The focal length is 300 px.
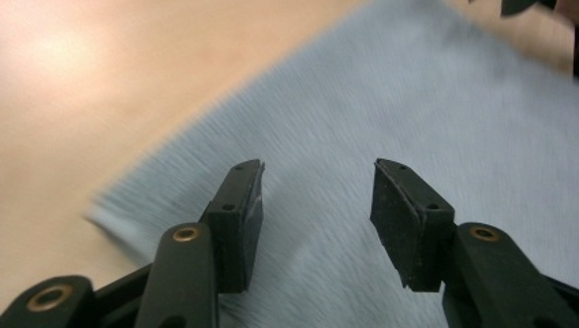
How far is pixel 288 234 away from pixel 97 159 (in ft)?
0.331

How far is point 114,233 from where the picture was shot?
0.416ft

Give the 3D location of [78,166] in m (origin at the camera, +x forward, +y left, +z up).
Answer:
(0.141, 0.101, -0.001)

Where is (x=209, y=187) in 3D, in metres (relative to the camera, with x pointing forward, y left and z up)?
(0.143, 0.039, -0.011)

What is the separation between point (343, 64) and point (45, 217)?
20.7 cm

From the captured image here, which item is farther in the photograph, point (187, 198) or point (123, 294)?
point (187, 198)

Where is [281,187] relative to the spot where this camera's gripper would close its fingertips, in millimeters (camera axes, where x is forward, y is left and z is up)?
(45, 14, -5)

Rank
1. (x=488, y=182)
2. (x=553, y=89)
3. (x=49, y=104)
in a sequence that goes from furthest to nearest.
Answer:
(x=553, y=89)
(x=488, y=182)
(x=49, y=104)

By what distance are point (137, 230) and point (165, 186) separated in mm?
23

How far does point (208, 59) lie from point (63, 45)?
0.281ft

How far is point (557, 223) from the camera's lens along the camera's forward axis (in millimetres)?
196

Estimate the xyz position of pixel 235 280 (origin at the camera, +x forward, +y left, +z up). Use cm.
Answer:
(7.6, 1.4, -3.0)

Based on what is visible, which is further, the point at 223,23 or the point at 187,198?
the point at 223,23

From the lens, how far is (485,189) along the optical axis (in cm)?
19.7

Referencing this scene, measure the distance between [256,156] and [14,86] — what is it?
0.132m

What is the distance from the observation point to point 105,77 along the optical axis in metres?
0.174

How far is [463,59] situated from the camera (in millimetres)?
288

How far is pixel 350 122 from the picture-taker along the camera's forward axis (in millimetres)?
199

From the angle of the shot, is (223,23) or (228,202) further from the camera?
(223,23)

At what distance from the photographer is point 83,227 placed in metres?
0.127

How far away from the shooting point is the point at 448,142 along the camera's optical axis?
0.214 metres

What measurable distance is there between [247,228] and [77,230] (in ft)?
0.299

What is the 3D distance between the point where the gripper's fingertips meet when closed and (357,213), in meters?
0.054

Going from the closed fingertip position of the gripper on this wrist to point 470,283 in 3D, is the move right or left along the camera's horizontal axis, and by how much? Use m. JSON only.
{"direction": "right", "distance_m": 0.026}

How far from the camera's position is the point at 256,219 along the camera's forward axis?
0.095m

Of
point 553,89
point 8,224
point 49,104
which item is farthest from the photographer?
point 553,89

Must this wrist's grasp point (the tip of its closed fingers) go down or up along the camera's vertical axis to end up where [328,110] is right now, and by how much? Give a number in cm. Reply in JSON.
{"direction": "up", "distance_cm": 4.4}
